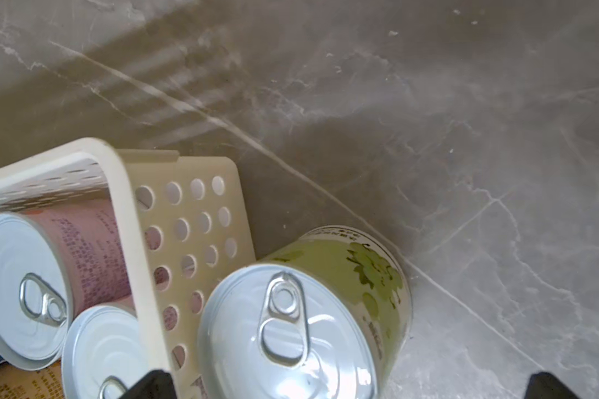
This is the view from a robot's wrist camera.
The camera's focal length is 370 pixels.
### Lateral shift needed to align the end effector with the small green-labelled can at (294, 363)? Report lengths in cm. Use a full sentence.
For the fingers to line up with the small green-labelled can at (294, 363), the hand should shift 1.9 cm to the left.

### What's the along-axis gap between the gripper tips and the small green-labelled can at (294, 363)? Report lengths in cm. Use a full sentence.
The forward distance from the fingertips along the tool axis to the small green-labelled can at (294, 363) is 3.1 cm.

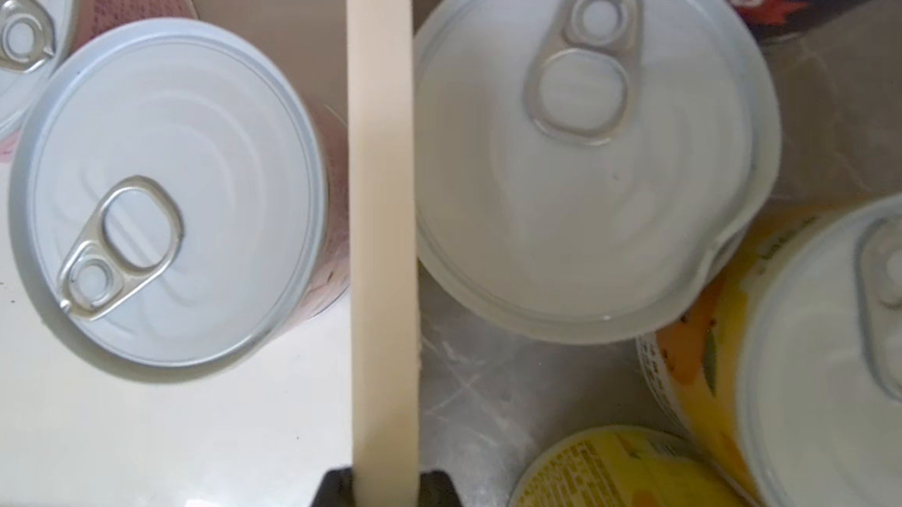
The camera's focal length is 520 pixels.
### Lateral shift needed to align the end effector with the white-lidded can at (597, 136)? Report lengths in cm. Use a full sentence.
For the fingers to line up with the white-lidded can at (597, 136), the hand should shift 4.2 cm to the right.

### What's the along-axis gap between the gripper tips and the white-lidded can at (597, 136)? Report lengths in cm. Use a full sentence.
The forward distance from the fingertips along the tool axis to the white-lidded can at (597, 136) is 3.5 cm.

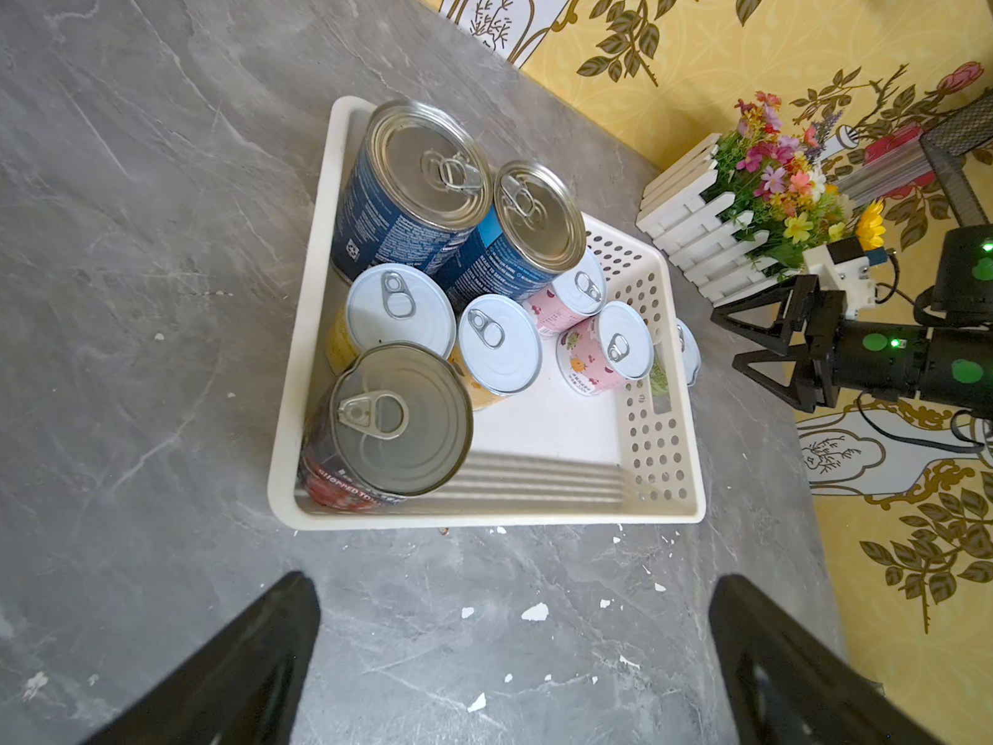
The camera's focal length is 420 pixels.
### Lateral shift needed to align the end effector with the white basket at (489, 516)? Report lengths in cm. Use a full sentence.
For the fingers to line up with the white basket at (489, 516), the hand should shift 1.0 cm to the left.

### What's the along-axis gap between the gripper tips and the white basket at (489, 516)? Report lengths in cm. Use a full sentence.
The forward distance from the fingertips along the tool axis to the white basket at (489, 516) is 11.8 cm.

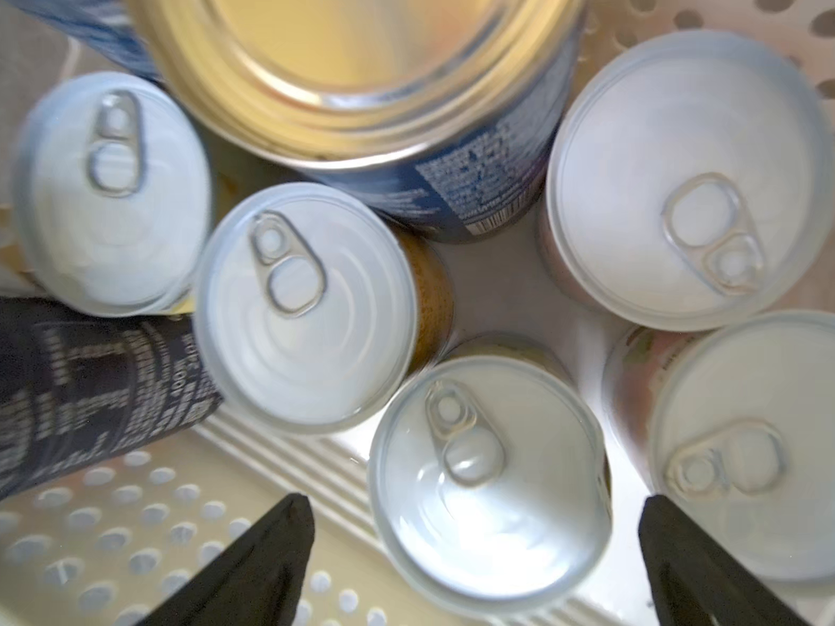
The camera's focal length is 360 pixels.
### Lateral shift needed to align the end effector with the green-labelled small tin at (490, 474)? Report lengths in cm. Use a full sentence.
For the fingers to line up with the green-labelled small tin at (490, 474), the hand should shift 0.6 cm to the right.

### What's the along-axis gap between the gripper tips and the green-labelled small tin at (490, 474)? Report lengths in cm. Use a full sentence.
The forward distance from the fingertips along the tool axis to the green-labelled small tin at (490, 474) is 1.3 cm.

